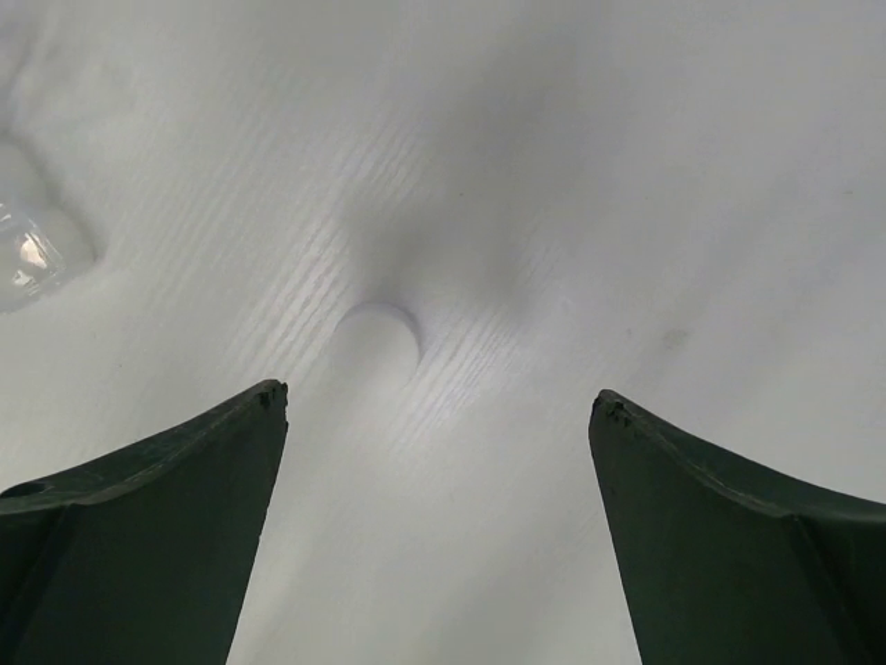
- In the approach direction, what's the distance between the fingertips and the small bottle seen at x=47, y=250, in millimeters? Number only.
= 86
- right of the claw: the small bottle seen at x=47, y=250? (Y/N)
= N
